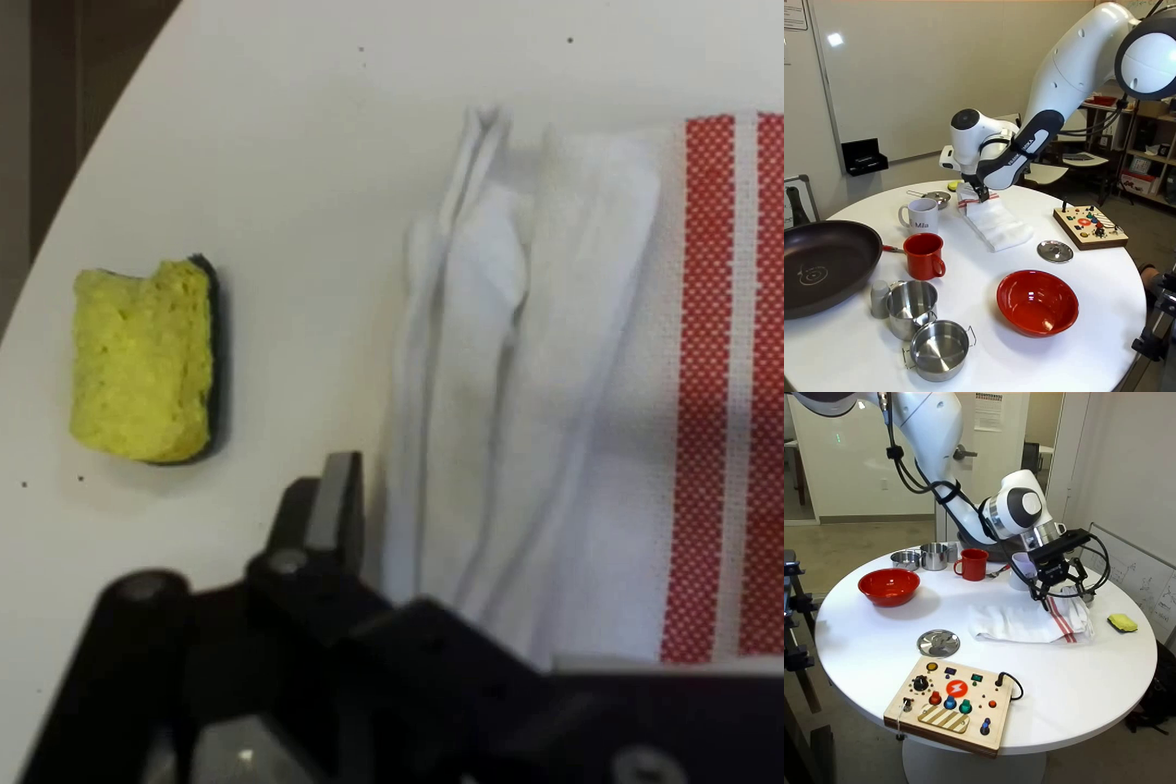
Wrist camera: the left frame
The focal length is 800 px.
the towel near (744,327) z distance from camera: 0.172 metres
3D distance between the spot at (10,259) and the yellow sponge near (143,365): 1.250 metres
the spot at (710,248) behind the spot at (386,637) (depth): 0.083 metres
camera depth of the yellow sponge near (143,365): 0.280 metres
depth of the spot at (10,259): 1.379 metres
depth of the spot at (434,657): 0.089 metres
